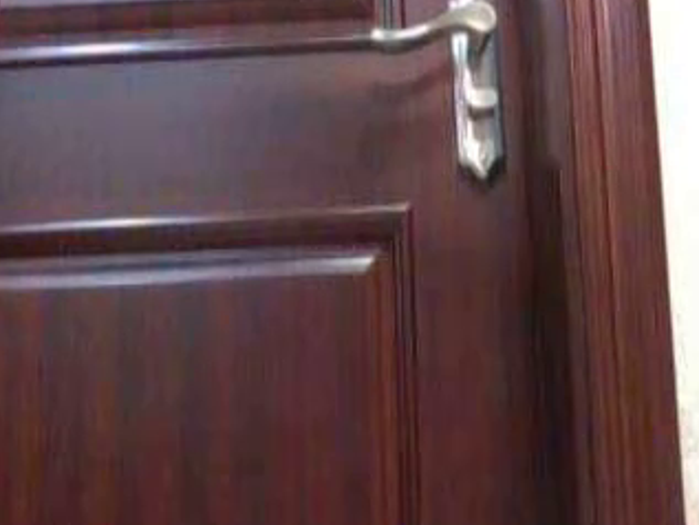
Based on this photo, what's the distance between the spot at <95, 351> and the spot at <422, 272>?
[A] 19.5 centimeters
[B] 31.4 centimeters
B
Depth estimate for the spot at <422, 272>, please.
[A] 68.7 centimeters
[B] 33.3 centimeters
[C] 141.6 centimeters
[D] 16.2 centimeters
A
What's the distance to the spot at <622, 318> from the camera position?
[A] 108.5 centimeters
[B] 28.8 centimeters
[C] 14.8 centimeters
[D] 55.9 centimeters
D
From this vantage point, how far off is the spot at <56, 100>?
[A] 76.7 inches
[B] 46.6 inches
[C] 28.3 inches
C
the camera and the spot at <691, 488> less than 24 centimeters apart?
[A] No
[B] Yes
A
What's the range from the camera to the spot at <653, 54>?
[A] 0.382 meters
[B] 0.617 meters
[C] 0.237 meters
B
